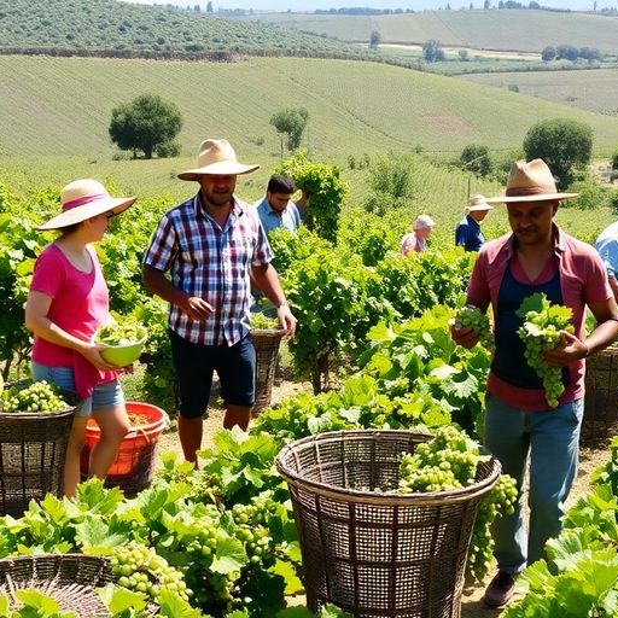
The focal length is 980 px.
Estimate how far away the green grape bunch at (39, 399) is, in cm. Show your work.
Edge pixels: (0, 406), (71, 406)
Actual span ≈ 40.1 cm
Span in the image = 71 − 0 = 71 px
Depth = focal length × actual span ÷ span in the image = 980 × 40.1 ÷ 71 = 553.5 cm
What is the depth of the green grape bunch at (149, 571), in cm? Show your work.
Edge pixels: (109, 561), (190, 594)
Actual span ≈ 28.9 cm
Span in the image = √((190 − 109)² + (594 − 561)²) = 87 px
Depth = focal length × actual span ÷ span in the image = 980 × 28.9 ÷ 87 = 325.5 cm
